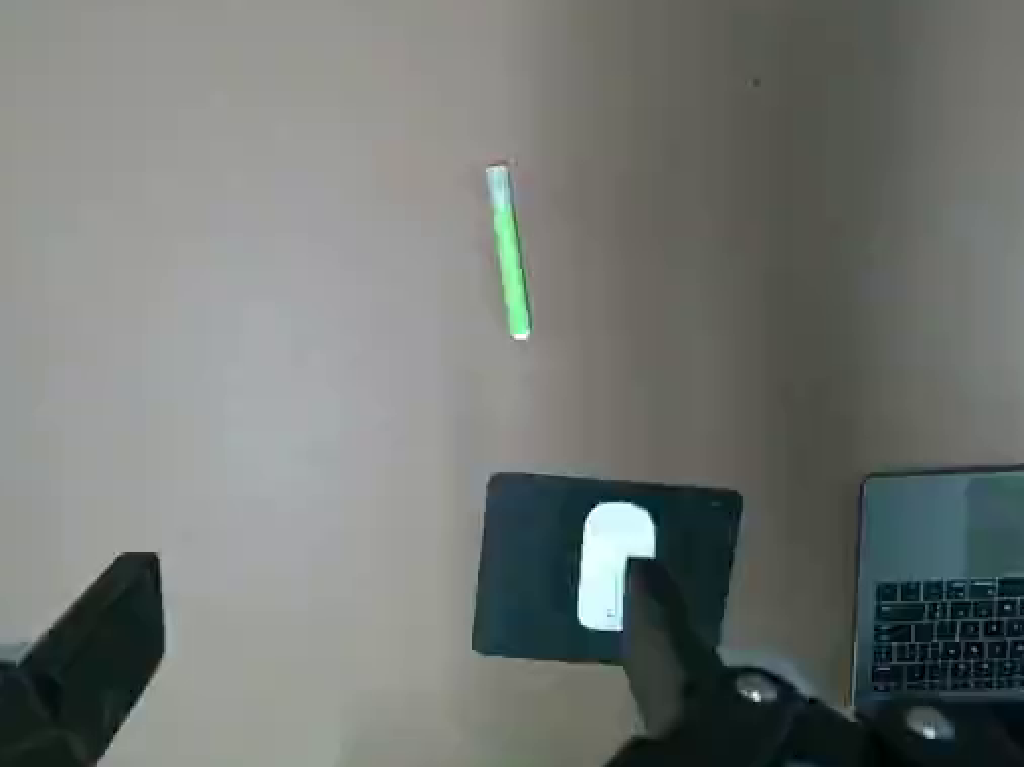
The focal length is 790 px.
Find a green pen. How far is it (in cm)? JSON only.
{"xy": [498, 175], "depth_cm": 59.2}
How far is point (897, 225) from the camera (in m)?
0.601
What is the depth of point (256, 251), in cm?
60.5
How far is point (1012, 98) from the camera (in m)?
0.585
